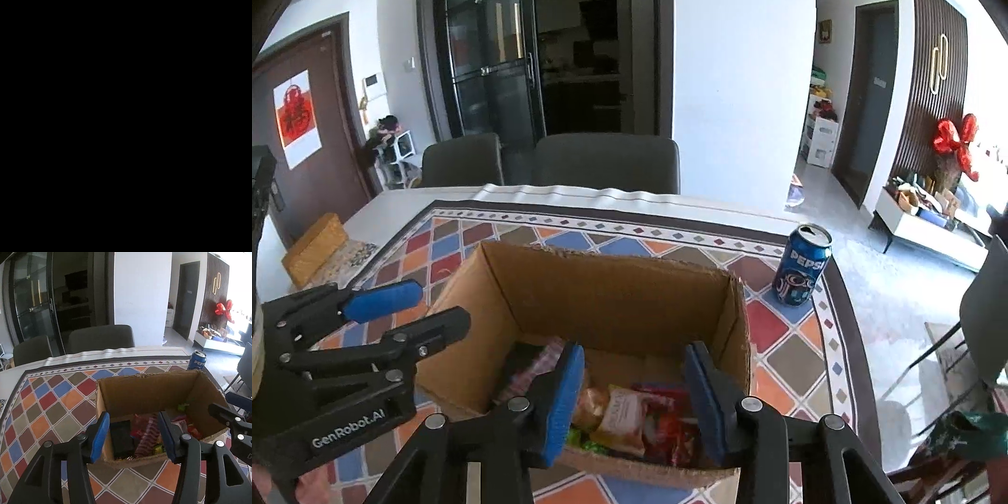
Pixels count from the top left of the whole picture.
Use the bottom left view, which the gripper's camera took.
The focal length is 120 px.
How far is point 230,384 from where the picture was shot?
112.4 centimetres

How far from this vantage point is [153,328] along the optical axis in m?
1.310

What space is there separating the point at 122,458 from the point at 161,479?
0.350ft

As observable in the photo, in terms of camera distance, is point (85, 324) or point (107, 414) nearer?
point (107, 414)

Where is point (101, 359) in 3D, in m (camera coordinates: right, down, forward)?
(-0.112, -0.083, 0.542)

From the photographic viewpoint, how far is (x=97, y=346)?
62.1 cm

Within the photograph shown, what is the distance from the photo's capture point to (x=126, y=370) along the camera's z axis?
1.575 feet

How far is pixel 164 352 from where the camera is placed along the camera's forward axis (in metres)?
0.590

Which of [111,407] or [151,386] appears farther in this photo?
[111,407]

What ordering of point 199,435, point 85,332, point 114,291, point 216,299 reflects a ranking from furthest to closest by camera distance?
point 216,299 > point 114,291 > point 85,332 > point 199,435

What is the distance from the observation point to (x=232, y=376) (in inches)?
60.32

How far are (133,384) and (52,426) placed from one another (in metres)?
0.280

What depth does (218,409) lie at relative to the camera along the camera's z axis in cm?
10.8

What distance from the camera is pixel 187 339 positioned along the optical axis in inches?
100.16

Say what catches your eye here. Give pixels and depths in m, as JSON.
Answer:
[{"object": "dark pack", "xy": [122, 435], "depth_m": 0.260}, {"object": "blue Pepsi can", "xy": [197, 362], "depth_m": 0.380}, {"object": "striped purple Costa pack", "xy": [148, 434], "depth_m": 0.238}, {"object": "open cardboard box", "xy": [150, 388], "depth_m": 0.245}]

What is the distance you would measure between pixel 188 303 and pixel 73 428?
3340 millimetres

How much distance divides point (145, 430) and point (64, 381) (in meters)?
0.361

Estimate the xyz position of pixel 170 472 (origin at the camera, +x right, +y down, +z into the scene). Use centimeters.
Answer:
(10.1, 21.9, 19.6)
